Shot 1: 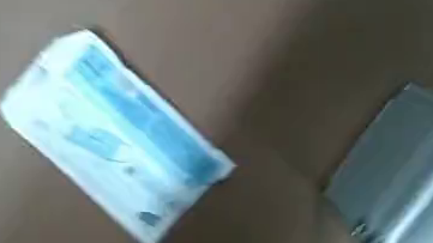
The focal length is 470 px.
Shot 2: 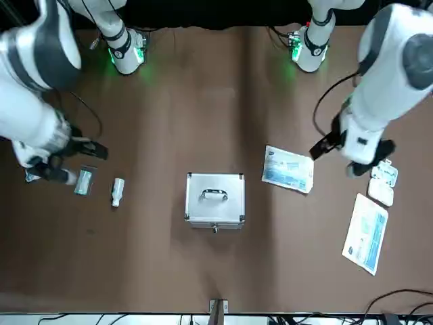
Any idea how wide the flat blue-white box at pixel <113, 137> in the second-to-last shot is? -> The flat blue-white box at pixel <113, 137> in the second-to-last shot is roughly 13.9 cm across.
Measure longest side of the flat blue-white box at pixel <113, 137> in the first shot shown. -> The longest visible dimension of the flat blue-white box at pixel <113, 137> in the first shot shown is 24.3 cm.
